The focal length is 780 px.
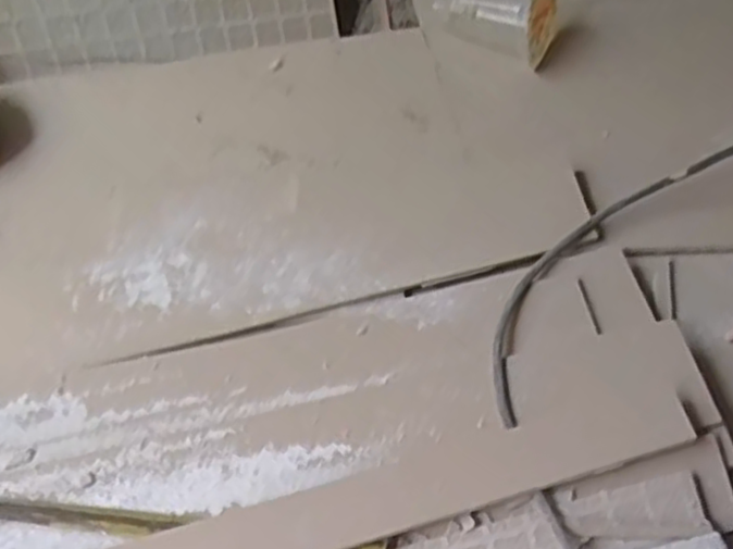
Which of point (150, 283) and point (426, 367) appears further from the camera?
point (150, 283)

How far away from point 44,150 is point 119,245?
0.123 metres

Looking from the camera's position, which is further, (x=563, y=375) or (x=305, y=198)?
(x=305, y=198)

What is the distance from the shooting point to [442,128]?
0.633m

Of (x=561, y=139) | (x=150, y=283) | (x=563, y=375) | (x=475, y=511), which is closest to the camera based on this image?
(x=475, y=511)

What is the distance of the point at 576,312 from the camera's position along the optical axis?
1.690 ft

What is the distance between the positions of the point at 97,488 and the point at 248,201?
0.230m

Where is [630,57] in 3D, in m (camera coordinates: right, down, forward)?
(0.226, -0.186, 0.663)

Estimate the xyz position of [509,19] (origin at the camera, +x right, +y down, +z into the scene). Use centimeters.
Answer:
(12.1, -21.5, 66.4)

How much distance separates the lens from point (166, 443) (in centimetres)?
47.6

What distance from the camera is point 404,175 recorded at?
23.97 inches

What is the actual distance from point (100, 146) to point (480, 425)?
1.254 feet

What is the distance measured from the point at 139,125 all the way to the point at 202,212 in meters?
0.116

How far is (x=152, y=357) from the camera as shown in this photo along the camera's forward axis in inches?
20.00

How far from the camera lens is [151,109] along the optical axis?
0.663 meters

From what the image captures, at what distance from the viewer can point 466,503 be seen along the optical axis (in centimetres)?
43.6

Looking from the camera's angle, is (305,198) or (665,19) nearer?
(305,198)

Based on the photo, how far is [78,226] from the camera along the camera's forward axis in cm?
60.5

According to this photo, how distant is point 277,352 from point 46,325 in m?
0.156

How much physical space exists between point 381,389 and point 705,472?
8.05 inches

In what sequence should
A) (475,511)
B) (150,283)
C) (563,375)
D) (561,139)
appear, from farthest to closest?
(561,139), (150,283), (563,375), (475,511)

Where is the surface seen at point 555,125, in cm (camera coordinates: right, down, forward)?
(15.2, -12.0, 62.5)

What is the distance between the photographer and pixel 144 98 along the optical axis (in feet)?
2.188
